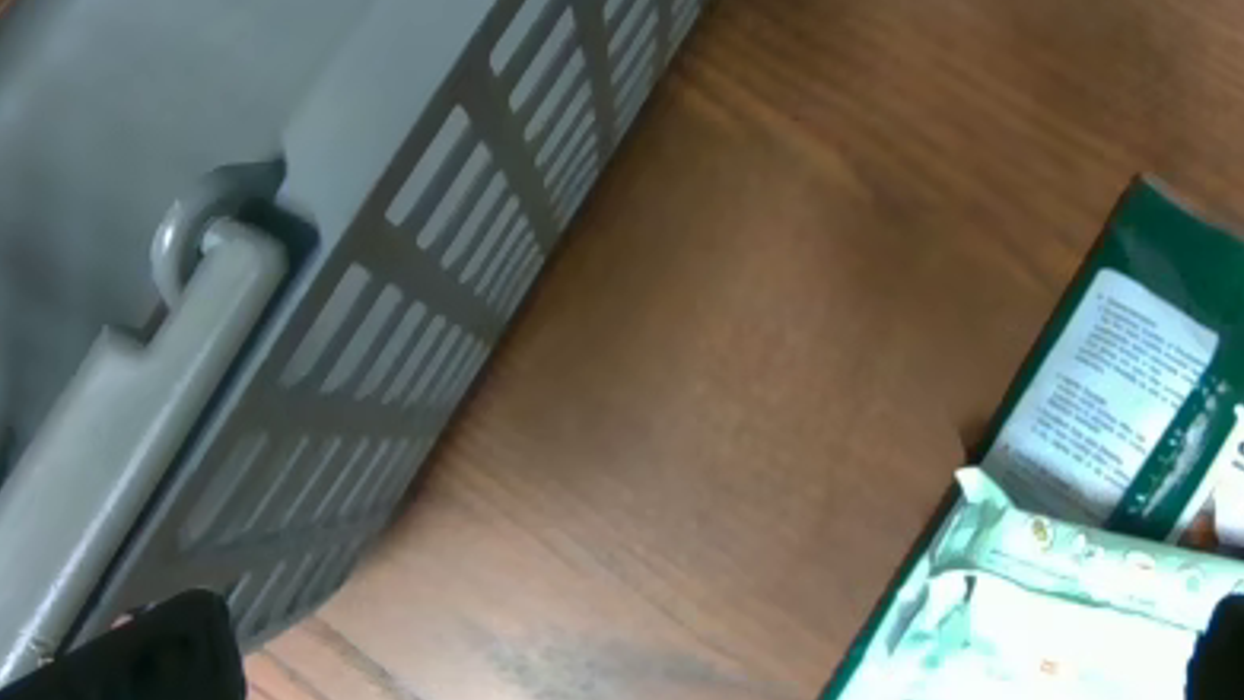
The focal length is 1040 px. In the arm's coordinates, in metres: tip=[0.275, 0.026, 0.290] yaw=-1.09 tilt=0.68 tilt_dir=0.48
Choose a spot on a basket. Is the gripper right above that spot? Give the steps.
Basket: pixel (316, 192)
Where the gripper would land: (697, 551)
Gap right in the image ≈ -0.051 m
Gap up in the image ≈ 0.054 m
Image right, in the arm's axes = (cos(yaw), sin(yaw)) = (cos(-1.09), sin(-1.09)) = (0.462, -0.887)
Image up, in the arm's axes = (-sin(yaw), cos(yaw)) = (0.887, 0.462)
Move = gap right × image right + gap up × image up = -0.051 × (0.462, -0.887) + 0.054 × (0.887, 0.462) = (0.024, 0.070) m
Target = tip + move = (0.275, 0.026) + (0.024, 0.070) = (0.299, 0.096) m
Distance to move = √(0.024² + 0.070²) = 0.074 m
Lined up (within 0.02 m)? 0.074 ≥ 0.02, so no
